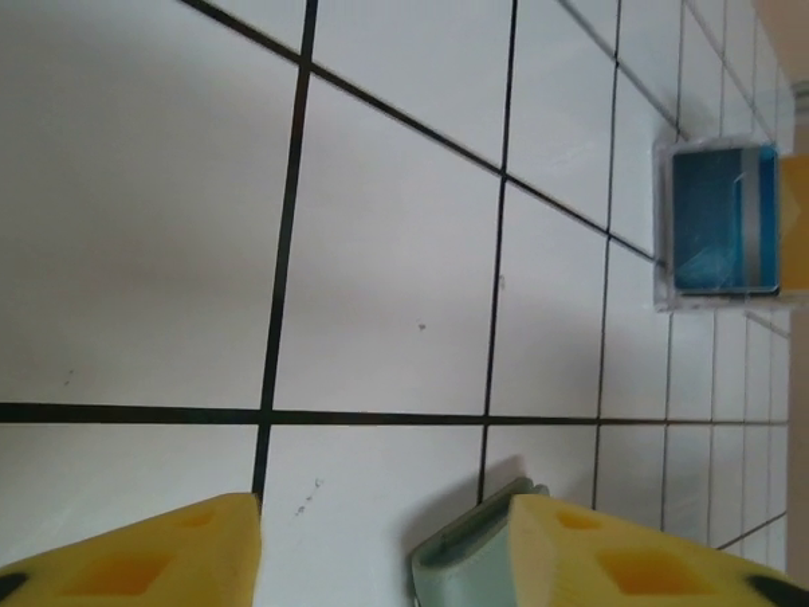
right of the claw: the cards at (718, 222)?

yes

how much do i slide the jaws over and up or down so they're lined up on the holder at (467, 571)
Tell me briefly.

Move 2.8 cm right and 7.9 cm down.

How far to go forward till I'm level with the cards at (718, 222)? Tell me briefly.

The cards at (718, 222) is 24.6 cm ahead.

